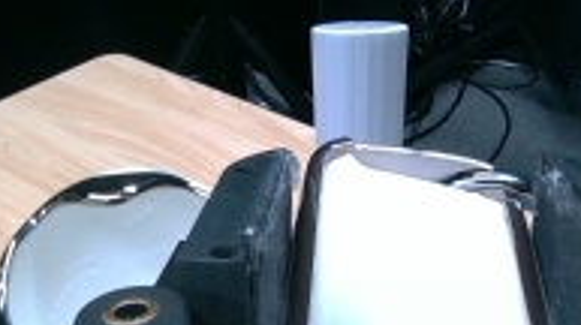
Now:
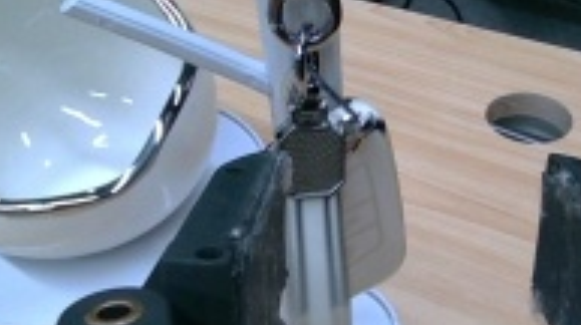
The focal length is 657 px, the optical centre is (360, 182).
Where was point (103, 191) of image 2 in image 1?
out of view
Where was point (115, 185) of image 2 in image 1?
out of view
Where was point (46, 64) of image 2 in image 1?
[133, 256]
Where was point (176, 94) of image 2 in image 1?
hidden
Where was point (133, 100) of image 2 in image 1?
hidden
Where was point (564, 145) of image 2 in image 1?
out of view
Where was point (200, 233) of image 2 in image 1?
on the gripper
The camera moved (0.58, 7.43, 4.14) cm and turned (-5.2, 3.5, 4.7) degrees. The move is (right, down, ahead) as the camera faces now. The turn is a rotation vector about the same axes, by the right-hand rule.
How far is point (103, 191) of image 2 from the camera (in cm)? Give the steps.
In image 1: out of view, so can't triangulate
Depth ≈ 24.6 cm
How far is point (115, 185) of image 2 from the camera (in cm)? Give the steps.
In image 1: out of view, so can't triangulate
Depth ≈ 24.7 cm
